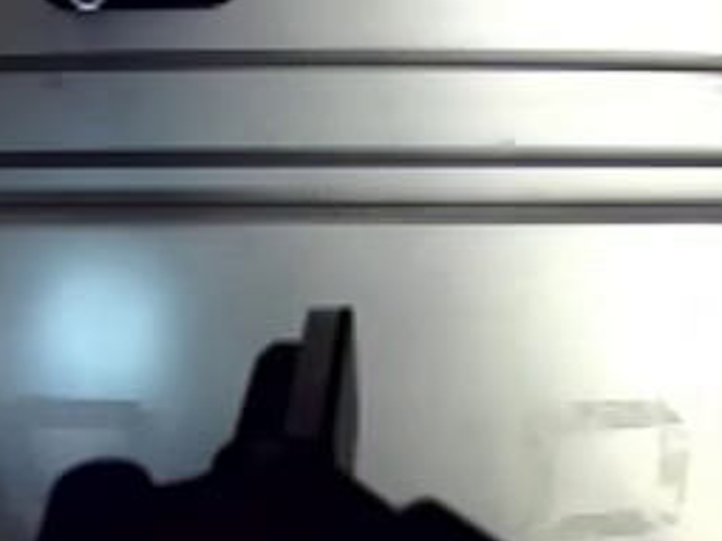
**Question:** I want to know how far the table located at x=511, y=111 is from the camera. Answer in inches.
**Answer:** 20in

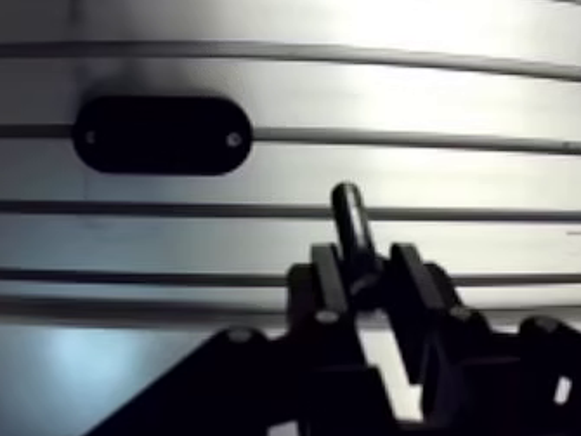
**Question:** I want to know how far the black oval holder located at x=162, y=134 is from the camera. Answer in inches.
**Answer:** 14in

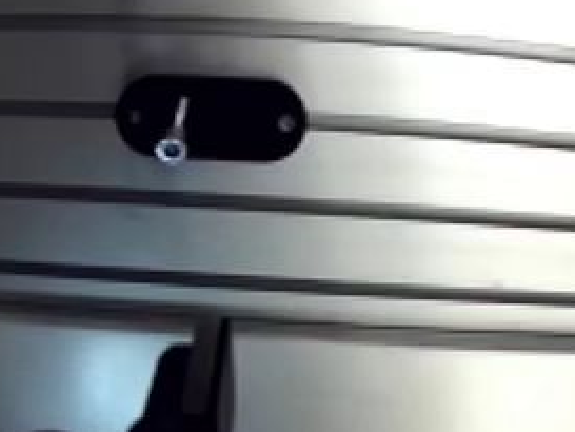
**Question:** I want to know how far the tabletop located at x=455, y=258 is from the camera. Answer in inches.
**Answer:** 19in

